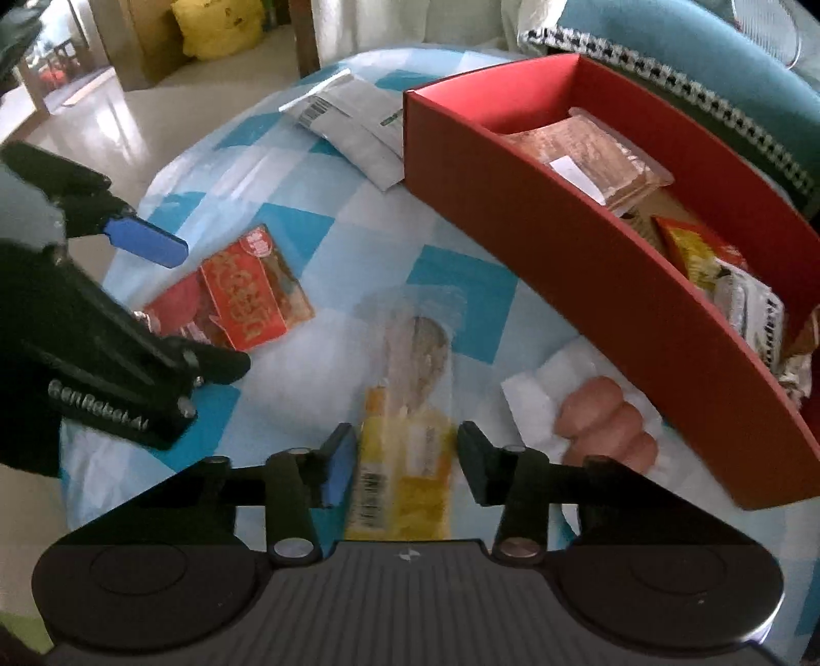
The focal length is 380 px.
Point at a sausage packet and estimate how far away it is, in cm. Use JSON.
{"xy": [408, 426], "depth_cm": 13.0}
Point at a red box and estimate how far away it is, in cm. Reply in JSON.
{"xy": [590, 267], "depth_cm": 13.8}
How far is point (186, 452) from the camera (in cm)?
14.6
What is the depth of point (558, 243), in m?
0.145
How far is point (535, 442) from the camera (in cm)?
14.8
